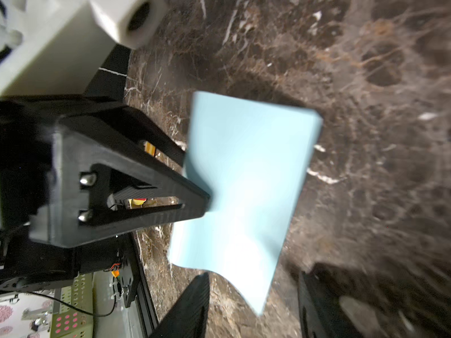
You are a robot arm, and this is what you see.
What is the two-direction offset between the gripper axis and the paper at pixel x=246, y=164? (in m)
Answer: left by 0.004 and up by 0.039
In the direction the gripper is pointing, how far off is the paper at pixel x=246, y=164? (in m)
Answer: 0.048
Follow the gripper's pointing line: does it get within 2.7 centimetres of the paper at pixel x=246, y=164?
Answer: no
